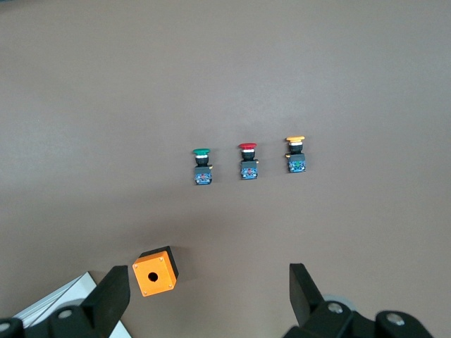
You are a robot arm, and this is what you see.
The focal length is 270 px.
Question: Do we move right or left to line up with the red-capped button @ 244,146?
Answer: right

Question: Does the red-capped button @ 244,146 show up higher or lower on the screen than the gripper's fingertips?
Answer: higher

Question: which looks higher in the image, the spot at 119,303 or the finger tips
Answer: the finger tips

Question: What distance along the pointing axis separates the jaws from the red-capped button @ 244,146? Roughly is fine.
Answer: 0.44 meters

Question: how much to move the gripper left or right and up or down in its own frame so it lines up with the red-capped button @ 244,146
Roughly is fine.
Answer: right 0.05 meters, then up 0.06 meters

